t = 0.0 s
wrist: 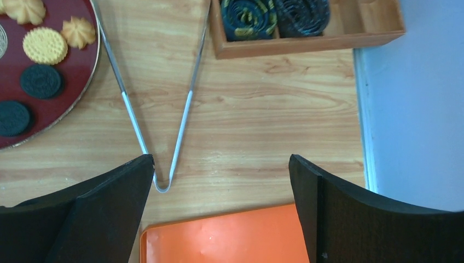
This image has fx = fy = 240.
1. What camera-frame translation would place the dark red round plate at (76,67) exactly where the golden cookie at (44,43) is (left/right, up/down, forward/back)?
3.3 cm to the left, then 2.9 cm up, then 1.4 cm back
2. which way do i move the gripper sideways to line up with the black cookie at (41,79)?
Left
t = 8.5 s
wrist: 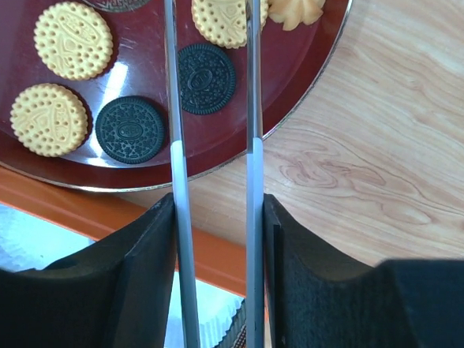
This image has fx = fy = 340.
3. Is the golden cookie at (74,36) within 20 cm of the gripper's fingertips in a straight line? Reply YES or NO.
YES
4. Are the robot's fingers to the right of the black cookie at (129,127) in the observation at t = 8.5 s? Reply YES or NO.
YES
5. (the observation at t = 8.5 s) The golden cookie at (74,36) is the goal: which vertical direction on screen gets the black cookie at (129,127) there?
Up
